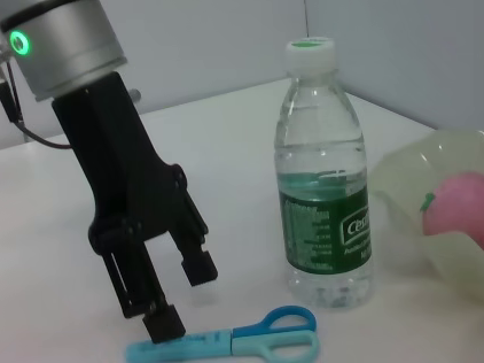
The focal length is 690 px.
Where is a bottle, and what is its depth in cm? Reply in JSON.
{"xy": [319, 138], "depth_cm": 43.6}
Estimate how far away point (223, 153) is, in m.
0.755
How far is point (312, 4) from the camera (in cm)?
95.5
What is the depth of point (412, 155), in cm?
57.2
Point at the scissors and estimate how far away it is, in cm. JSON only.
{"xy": [257, 339], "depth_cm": 43.0}
